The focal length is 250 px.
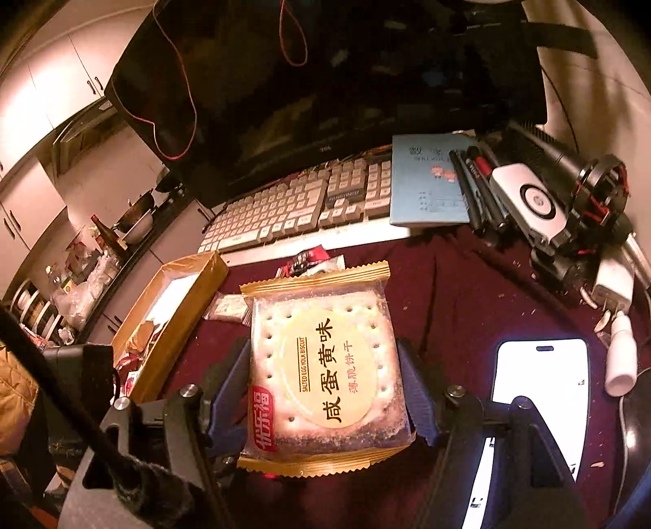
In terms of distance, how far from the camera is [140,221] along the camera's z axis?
0.943 m

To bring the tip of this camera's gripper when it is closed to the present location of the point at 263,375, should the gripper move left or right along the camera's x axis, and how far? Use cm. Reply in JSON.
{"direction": "left", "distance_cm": 2.6}

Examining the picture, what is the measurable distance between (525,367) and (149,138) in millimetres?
677

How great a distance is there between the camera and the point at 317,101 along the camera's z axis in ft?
0.981

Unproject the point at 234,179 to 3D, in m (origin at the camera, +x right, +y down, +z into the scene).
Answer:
(-0.181, -0.194, 0.463)

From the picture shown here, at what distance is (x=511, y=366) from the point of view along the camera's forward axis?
0.114m

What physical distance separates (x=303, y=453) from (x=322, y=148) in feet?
1.299

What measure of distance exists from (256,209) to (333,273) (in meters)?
0.335

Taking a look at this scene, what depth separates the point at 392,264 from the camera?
234mm

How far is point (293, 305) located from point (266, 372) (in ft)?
0.113

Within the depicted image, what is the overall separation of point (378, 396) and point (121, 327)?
51.9cm

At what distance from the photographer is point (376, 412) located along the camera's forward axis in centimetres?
8.9

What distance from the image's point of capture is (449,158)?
0.835 ft

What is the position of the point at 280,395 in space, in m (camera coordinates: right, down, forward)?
(-0.017, 0.049, 0.093)

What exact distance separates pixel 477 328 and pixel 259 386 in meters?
0.147

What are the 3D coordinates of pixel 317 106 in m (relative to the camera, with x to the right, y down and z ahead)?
(-0.008, -0.244, 0.306)

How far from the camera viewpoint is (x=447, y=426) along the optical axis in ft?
0.197

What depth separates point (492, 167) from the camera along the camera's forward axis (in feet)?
0.685

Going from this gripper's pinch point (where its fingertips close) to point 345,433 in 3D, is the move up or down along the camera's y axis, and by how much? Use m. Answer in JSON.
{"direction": "down", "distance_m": 0.026}

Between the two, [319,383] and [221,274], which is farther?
[221,274]

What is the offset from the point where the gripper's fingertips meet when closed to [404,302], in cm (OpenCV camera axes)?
(6.6, -1.4, 7.0)

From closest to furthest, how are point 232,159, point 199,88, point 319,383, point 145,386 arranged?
point 319,383 → point 145,386 → point 199,88 → point 232,159

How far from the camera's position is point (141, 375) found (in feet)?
0.763

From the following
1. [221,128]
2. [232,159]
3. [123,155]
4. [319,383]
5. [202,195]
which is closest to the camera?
[319,383]

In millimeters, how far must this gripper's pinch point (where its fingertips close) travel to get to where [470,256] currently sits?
148

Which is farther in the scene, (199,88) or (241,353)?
(199,88)

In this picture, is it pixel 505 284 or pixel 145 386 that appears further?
pixel 145 386
